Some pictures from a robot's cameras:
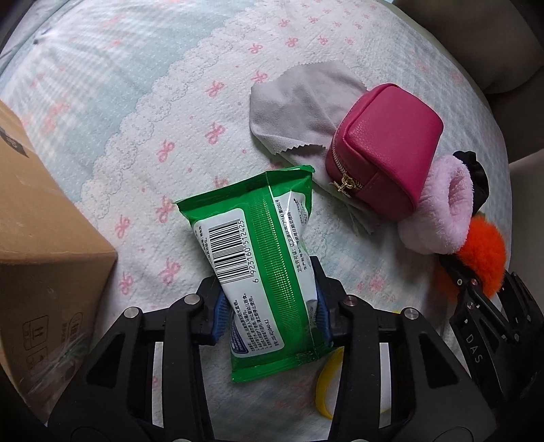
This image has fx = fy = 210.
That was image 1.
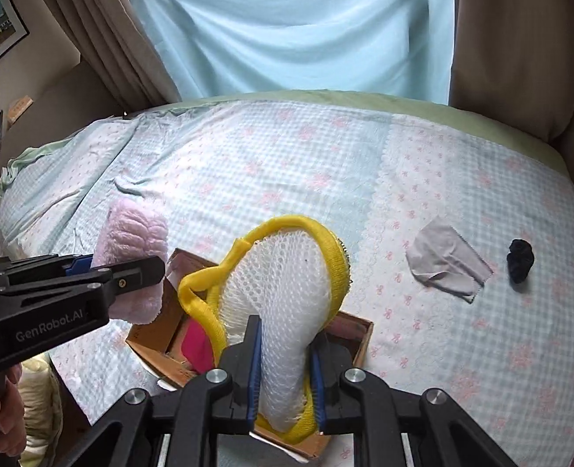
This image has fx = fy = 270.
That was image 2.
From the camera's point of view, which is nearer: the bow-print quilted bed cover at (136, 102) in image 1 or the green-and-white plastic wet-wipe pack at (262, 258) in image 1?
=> The green-and-white plastic wet-wipe pack, by the look of it.
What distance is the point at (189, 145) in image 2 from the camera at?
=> 748 millimeters.
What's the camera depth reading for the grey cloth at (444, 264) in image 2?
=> Roughly 379 millimeters.
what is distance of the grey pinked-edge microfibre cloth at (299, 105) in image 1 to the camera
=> Close to 140 millimeters.
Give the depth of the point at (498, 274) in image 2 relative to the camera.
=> About 341 millimeters from the camera.
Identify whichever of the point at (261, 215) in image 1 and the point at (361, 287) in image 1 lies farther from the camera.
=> The point at (361, 287) in image 1 is farther.
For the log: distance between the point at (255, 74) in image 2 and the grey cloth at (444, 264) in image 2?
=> It's about 1057 millimeters.
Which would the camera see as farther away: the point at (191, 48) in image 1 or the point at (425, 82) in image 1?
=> The point at (425, 82) in image 1 is the more distant one.
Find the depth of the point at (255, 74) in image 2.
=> The depth is 1023 millimeters.
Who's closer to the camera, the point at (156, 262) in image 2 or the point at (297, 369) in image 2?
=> That would be the point at (297, 369) in image 2.
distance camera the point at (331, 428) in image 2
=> The depth is 59 millimeters.
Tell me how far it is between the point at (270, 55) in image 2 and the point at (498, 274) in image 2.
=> About 1050 millimeters.
